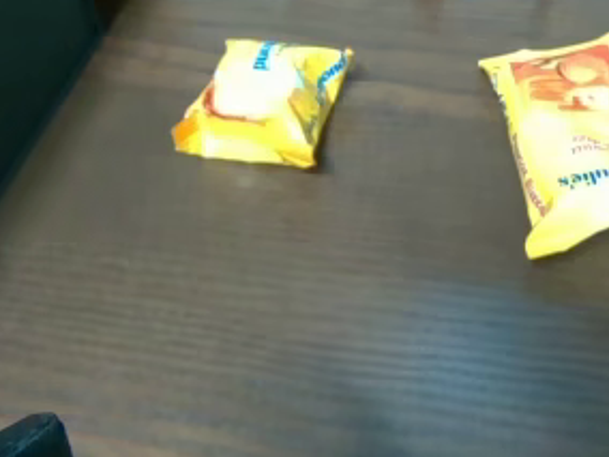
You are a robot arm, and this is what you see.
Question: How far off is the surface at 153,129 from the surface at 221,125?
Answer: ~4.5 cm

Question: How far off is the surface at 228,408 from the surface at 567,282?
Answer: ~12.8 cm

Question: dist the surface at 18,48 to the surface at 258,331?
Answer: ~15.4 cm

Question: depth from camera for the surface at 146,389
Answer: ~23.7 cm

Question: Depth comparison between the surface at 18,48 and the surface at 228,408: which is farther?
Answer: the surface at 18,48

Question: camera distance: the surface at 153,129 less than the surface at 567,282?
Answer: no

Question: I need to know if the surface at 258,331 is closer than 50 cm to the camera.
Answer: yes

